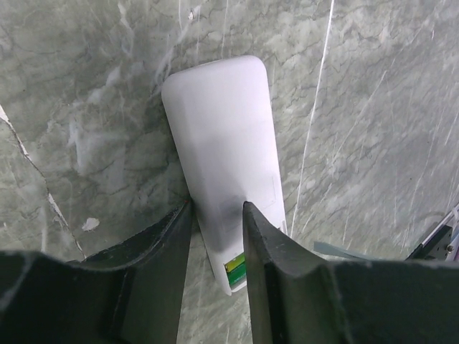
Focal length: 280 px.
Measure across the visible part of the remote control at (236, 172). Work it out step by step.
Physical size ≈ 5.2 cm
Opposite edges: (188, 187), (277, 161)
Size in the image = √((277 − 188)² + (187 − 161)²) = 93 px
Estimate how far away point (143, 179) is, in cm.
13.5
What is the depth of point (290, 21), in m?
0.161
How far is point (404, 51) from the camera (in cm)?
24.2
